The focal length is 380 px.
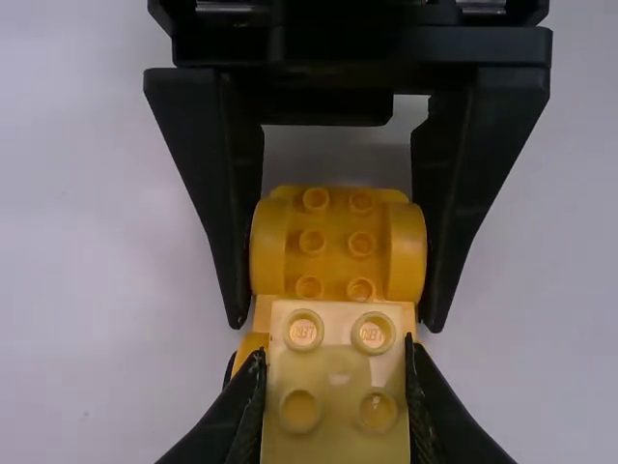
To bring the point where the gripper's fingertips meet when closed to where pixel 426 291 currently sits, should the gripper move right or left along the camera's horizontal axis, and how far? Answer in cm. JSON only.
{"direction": "right", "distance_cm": 3.5}

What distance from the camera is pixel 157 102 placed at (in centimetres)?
9.7

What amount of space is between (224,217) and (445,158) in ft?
0.220

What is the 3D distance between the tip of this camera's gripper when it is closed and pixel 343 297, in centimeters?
2.8

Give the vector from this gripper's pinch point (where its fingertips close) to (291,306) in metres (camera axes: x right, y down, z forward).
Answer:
(-0.007, -0.016, 0.001)

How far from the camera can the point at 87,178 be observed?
164 mm

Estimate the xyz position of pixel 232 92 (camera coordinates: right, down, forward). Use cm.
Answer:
(-2.3, -3.9, 10.3)

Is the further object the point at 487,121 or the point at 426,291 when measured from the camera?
the point at 426,291

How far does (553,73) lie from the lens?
18.8cm

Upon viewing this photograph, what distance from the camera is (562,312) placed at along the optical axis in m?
0.139

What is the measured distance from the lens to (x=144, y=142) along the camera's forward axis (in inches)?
6.76

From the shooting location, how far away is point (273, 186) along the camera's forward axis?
16.2 centimetres

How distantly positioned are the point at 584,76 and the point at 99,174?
0.237m

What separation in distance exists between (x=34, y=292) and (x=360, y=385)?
0.430 ft

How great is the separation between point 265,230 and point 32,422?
0.102m

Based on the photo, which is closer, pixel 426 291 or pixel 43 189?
pixel 426 291

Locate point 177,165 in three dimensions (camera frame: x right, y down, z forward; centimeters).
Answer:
(-3.9, -1.9, 10.4)

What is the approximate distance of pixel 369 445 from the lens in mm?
86

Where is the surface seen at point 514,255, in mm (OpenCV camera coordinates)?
(78, 8, 148)

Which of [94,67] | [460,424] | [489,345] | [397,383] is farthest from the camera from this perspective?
[94,67]

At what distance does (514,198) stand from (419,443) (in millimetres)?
123

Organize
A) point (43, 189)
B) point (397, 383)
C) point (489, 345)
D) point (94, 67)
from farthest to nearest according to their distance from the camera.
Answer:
1. point (94, 67)
2. point (43, 189)
3. point (489, 345)
4. point (397, 383)

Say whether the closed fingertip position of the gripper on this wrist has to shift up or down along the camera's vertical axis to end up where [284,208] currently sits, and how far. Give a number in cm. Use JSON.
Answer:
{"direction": "up", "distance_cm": 4.3}

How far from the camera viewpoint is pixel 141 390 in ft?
0.422

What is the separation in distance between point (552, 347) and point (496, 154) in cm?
7.9

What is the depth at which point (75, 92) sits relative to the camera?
18.5cm

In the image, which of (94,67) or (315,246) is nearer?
(315,246)
